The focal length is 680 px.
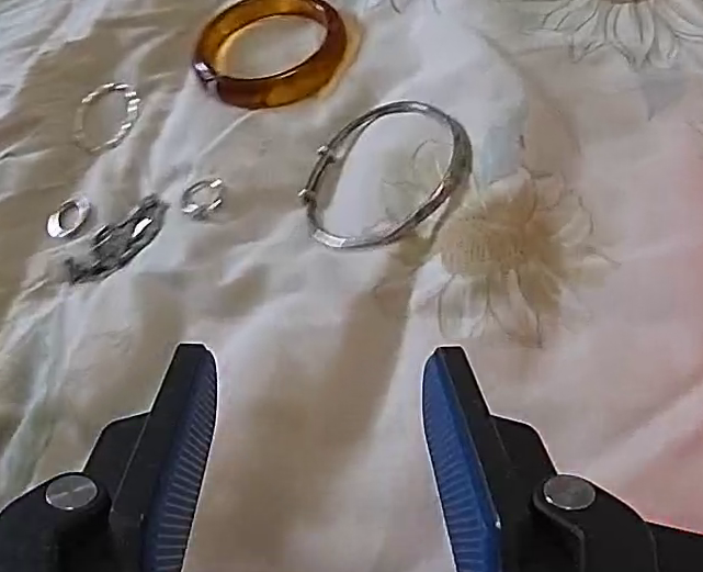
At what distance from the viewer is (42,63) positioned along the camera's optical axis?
0.33 meters

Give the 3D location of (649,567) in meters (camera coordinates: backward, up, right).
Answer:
(-0.068, -0.033, 0.034)

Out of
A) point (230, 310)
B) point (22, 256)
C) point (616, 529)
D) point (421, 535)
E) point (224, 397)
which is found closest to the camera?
point (616, 529)

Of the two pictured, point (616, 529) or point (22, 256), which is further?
point (22, 256)

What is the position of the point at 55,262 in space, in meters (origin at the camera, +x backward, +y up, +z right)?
(-0.293, 0.008, -0.137)

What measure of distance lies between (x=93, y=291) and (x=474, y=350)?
0.525 feet

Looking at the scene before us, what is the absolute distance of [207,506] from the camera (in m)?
0.20

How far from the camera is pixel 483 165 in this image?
241 mm

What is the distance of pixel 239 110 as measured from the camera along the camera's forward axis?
30.3cm

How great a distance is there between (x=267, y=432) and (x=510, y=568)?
0.490ft

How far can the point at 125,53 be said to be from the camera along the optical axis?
0.34 meters

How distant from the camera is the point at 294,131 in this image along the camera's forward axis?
0.29 metres

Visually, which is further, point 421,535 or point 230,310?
point 230,310

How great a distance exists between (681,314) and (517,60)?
0.396 feet

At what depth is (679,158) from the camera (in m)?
0.22

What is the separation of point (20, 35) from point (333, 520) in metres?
0.37

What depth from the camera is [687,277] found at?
0.657 ft

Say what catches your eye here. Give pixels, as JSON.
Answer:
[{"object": "thin silver bangle", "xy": [392, 192]}, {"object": "crumpled chain", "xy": [112, 255]}, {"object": "amber bangle", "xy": [270, 65]}]
